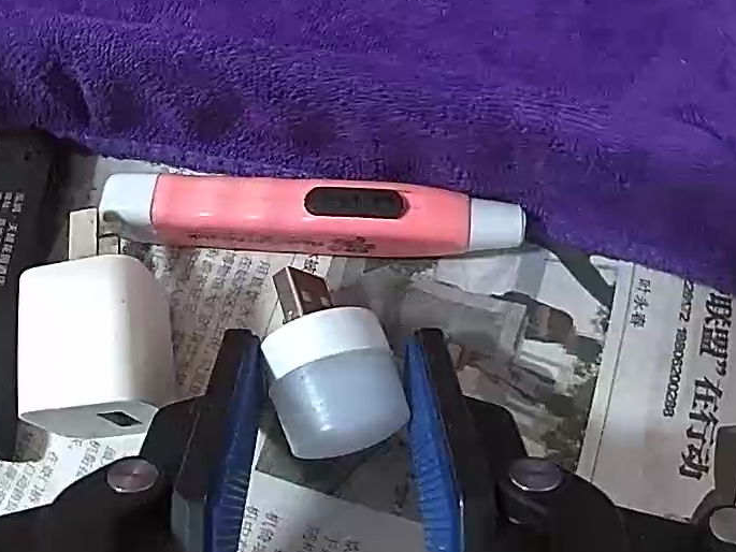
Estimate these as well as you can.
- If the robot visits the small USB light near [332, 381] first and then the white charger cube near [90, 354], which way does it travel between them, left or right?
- left
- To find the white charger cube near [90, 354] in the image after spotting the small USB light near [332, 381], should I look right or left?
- left
